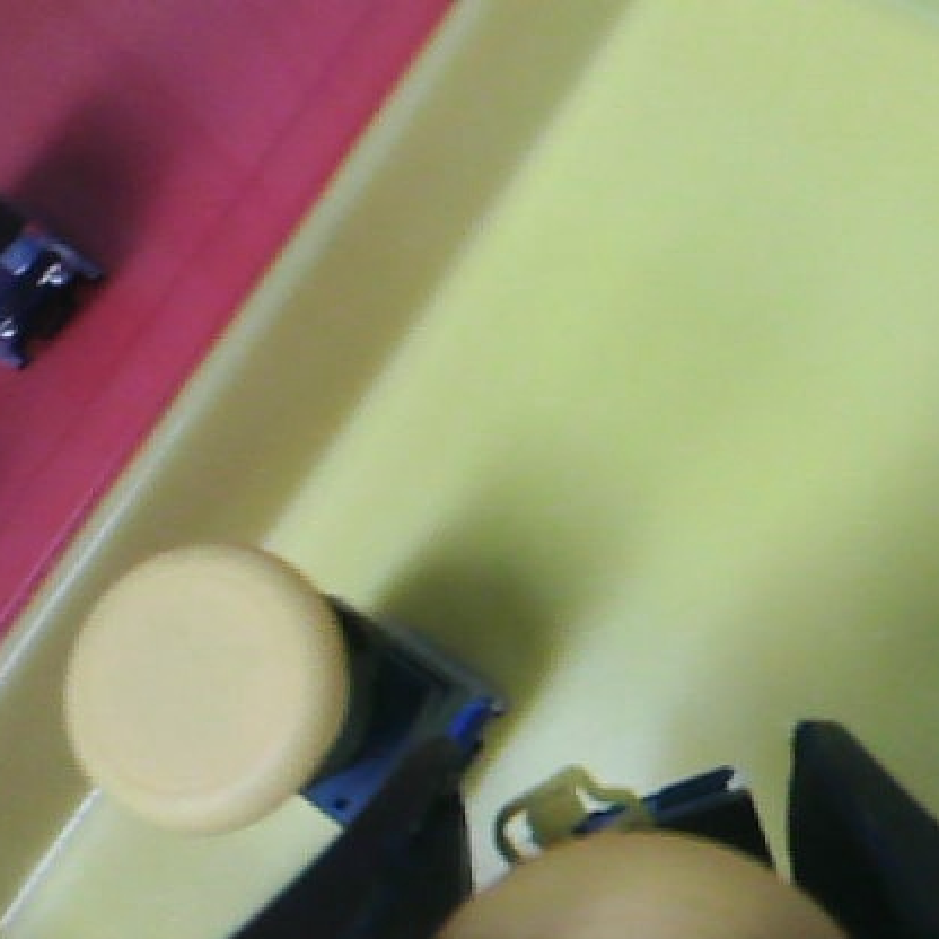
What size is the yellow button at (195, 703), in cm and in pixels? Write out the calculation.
True size ≈ 3.7 cm
Opposite edges: (127, 806), (288, 564)
Apparent size = sqrt((288 - 127)^2 + (806 - 564)^2) = 291 px
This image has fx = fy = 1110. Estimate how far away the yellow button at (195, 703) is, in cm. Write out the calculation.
Depth = focal length * true size / apparent size = 1110 * 3.7 / 291 = 14.1 cm
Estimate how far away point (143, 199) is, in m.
0.259
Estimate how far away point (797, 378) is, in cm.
22.0
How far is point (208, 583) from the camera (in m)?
0.150
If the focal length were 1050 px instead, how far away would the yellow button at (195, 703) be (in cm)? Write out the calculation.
Depth = focal length * true size / apparent size = 1050 * 3.7 / 291 = 13.4 cm
